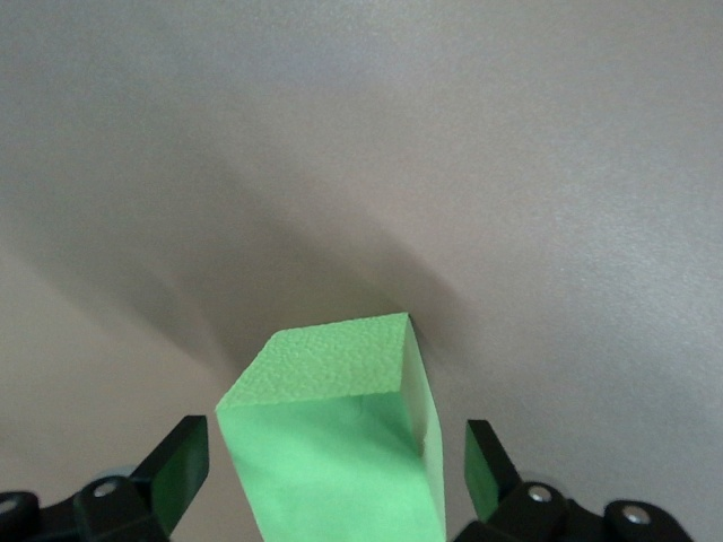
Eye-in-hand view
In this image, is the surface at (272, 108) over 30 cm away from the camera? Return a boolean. false
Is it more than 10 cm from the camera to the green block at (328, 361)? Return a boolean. true
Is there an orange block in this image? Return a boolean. false
